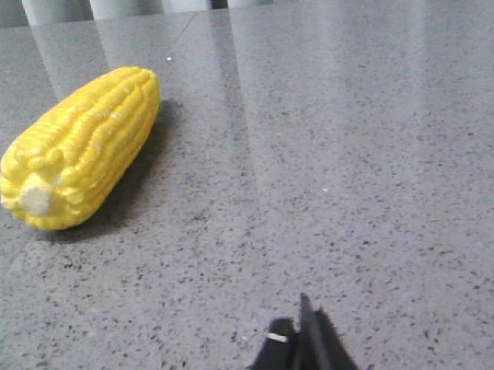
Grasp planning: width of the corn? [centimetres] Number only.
4.7
